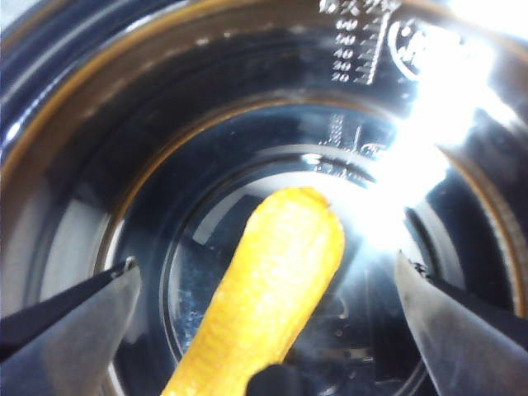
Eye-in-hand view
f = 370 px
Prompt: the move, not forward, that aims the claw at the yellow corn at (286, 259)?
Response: You point straight at the yellow corn after moving 6 millimeters to the right and 1 millimeter up.

